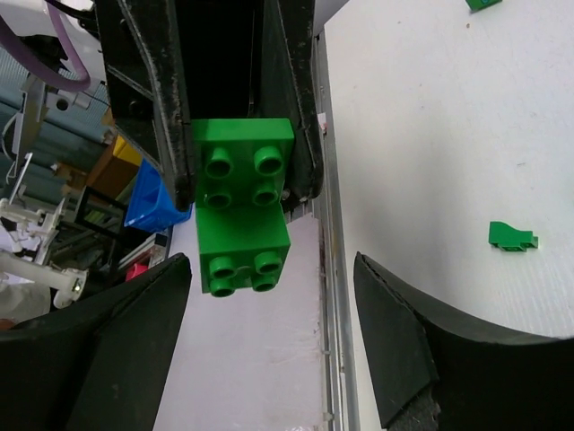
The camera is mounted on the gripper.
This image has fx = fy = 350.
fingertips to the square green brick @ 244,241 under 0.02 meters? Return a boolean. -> False
